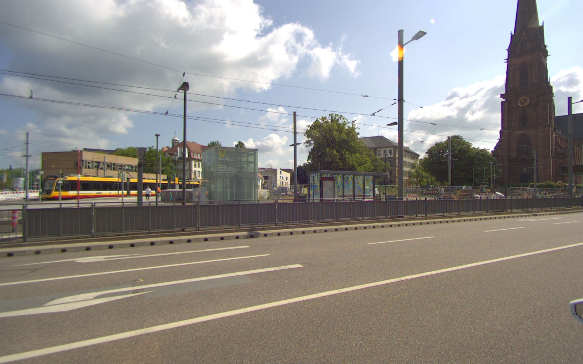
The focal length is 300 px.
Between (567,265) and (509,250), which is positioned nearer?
(567,265)

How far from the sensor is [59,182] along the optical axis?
3383 centimetres

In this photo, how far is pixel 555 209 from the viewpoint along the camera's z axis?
21.7 meters

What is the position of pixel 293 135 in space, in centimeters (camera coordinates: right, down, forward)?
(-5, -374, 2364)

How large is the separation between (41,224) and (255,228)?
592cm

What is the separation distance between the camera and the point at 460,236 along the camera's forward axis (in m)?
9.43

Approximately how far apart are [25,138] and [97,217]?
33.2m

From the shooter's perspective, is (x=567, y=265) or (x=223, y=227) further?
(x=223, y=227)

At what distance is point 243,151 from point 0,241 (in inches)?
612

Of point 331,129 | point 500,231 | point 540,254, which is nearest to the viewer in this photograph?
point 540,254

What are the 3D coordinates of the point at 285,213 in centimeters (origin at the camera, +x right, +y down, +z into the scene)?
(-32, 107, 1138)

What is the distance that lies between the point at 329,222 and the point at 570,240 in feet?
24.1

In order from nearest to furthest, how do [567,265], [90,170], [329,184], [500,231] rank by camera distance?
[567,265] → [500,231] → [329,184] → [90,170]

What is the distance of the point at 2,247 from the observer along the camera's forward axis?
7.16 m

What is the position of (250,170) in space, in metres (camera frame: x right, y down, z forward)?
(-3.23, -0.97, 22.44)

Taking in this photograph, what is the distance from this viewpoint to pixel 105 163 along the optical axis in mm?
56248

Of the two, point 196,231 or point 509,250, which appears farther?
point 196,231

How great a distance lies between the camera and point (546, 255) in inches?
256

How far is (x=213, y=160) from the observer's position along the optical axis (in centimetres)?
2084

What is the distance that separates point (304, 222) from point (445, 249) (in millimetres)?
5471

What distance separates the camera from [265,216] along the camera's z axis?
10993mm

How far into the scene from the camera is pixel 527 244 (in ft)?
26.1

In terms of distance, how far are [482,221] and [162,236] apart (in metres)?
14.0
